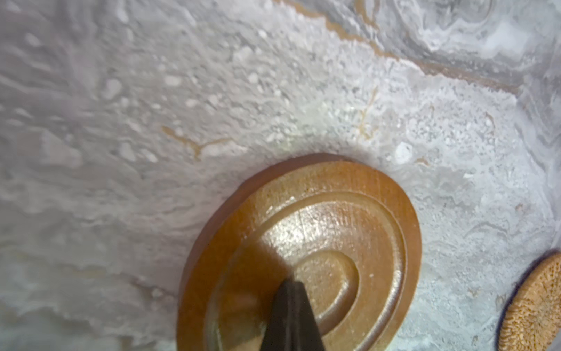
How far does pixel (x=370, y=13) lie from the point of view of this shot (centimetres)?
Seen from the camera, pixel (x=370, y=13) lies at a depth of 8.5 centimetres.
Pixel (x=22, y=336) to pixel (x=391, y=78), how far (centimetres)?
The segment joining pixel (x=22, y=336) and pixel (x=391, y=78) has a length of 14.9 centimetres.
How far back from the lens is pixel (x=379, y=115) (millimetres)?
The camera sees pixel (x=379, y=115) at a depth of 98 millimetres.
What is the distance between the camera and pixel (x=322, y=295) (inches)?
Relative to the camera, pixel (x=322, y=295) sits at a depth of 4.0 inches.
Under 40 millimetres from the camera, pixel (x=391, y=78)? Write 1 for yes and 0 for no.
0
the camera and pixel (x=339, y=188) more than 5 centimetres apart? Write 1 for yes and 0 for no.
1
